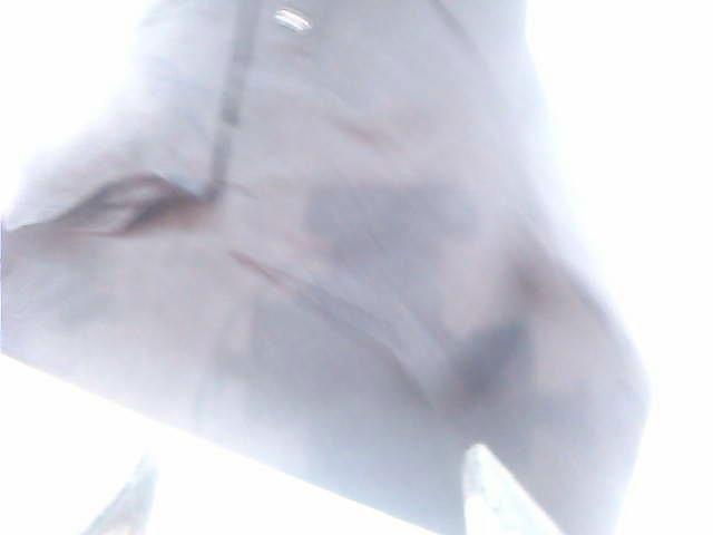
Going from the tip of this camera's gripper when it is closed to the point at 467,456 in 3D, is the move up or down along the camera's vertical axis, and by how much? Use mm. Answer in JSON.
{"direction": "down", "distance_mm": 56}

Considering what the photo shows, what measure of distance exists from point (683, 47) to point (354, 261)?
0.623 ft

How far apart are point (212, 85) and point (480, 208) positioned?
19.0 cm

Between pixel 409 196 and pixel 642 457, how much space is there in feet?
0.547

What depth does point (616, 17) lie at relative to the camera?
0.823 feet

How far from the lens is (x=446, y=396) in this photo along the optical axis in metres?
0.258

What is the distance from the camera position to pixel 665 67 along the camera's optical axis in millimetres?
239

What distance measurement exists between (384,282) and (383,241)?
2.3 cm

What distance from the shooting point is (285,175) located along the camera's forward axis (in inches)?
11.86

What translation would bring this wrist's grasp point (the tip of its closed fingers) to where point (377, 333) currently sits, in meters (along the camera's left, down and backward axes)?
(-0.017, 0.000, -0.178)

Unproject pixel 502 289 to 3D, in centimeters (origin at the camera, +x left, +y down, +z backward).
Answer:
(-7.1, 1.2, -25.6)

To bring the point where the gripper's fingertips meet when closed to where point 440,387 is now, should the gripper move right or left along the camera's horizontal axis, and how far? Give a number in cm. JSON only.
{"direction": "right", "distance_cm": 4.9}

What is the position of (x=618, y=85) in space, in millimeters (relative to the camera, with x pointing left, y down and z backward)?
(-124, -87, -247)

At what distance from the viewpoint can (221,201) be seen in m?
0.306

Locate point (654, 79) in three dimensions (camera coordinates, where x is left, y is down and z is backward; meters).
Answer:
(-0.138, -0.088, -0.241)

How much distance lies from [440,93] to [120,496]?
0.830ft

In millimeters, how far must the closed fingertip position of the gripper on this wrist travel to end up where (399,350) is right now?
175

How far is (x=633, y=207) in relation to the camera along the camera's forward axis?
23.8 cm

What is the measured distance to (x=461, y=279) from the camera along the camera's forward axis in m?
0.263

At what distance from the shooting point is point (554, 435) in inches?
9.28

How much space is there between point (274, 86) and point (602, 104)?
18.7 cm

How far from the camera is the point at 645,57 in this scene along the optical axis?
0.798 feet
